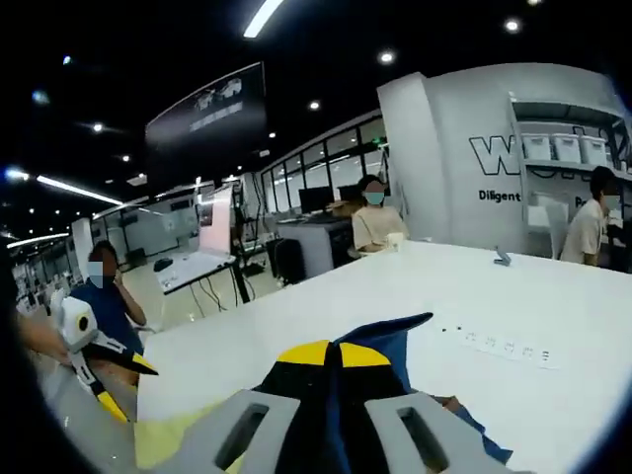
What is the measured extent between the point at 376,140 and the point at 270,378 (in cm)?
395.0

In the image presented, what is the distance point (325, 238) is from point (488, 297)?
190.4 cm

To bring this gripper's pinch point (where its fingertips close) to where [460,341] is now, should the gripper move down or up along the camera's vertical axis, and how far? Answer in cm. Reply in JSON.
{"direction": "down", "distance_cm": 11.9}

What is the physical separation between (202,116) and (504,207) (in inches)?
106.55

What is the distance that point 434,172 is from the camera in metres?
2.071

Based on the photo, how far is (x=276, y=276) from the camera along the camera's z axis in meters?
2.968

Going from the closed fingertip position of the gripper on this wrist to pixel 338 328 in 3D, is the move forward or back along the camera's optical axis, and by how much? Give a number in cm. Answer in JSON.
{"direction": "forward", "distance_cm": 29.8}

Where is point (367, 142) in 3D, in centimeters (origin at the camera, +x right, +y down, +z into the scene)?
(76.1, -196.4, 351.7)

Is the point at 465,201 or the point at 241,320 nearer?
the point at 241,320

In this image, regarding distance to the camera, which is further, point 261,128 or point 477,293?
point 261,128

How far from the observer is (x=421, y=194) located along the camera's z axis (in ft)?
7.487

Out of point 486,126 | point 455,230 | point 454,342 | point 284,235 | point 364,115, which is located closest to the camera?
point 454,342

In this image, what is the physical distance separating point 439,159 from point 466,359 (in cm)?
235.1

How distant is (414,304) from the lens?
1.522ft

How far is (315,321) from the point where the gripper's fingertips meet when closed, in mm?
358

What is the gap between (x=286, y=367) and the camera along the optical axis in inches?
3.03

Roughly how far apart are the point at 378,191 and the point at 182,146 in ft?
4.949

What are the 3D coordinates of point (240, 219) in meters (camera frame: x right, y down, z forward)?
(-1.508, -0.479, 3.387)

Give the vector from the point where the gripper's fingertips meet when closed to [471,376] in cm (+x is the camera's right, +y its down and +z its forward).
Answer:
(21.0, 14.4, 8.9)

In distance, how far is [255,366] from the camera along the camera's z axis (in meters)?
0.325

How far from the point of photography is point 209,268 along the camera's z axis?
1.875 feet

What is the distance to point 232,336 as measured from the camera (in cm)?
42.5

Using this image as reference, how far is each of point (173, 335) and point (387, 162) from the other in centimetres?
266.6

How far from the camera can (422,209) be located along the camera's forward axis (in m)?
2.324

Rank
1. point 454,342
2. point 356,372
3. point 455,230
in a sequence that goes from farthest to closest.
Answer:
point 455,230
point 454,342
point 356,372

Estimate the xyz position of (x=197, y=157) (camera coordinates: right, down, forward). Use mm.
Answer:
(-441, -307, 564)
